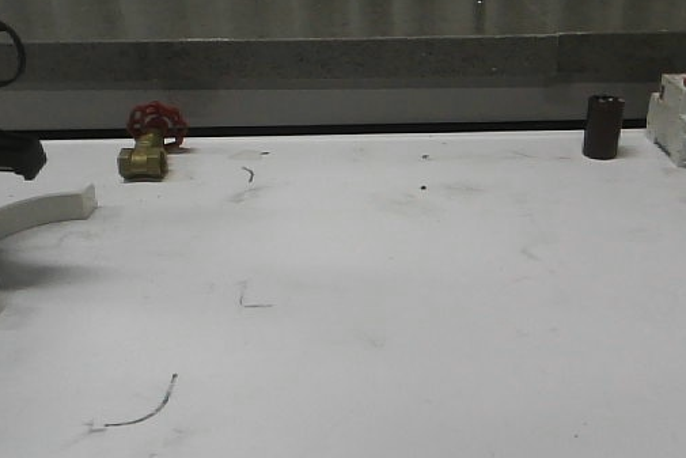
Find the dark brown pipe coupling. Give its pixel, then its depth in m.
(605, 113), 0.574 m
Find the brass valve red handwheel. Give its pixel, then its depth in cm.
(156, 128), 59.8 cm
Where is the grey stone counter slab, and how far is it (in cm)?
(459, 19), 124.2 cm
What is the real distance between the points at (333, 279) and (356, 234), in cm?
6.1
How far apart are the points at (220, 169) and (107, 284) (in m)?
0.182
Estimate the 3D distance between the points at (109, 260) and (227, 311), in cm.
11.2
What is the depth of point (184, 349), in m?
0.367
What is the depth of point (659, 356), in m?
0.356
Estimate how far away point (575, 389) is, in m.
0.335
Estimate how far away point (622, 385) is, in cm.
33.7
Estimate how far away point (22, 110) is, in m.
0.655
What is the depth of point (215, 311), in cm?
40.0
